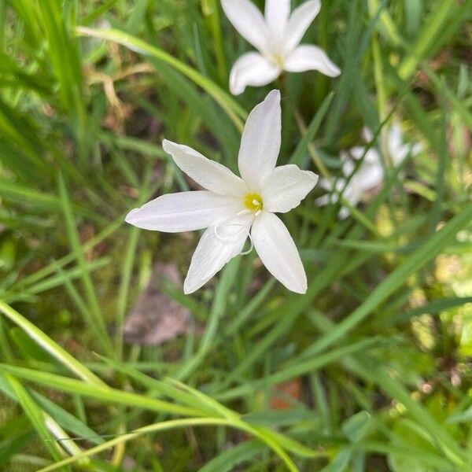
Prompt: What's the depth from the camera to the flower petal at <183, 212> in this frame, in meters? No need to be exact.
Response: 0.18 m

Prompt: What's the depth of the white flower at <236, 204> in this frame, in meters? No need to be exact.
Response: 0.19 m

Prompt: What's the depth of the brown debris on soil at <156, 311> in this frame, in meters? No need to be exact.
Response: 0.29 m

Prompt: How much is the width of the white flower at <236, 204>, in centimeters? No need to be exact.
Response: 5 cm

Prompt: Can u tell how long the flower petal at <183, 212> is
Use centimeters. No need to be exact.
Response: 3 cm

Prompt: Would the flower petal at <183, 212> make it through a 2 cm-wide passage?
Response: yes

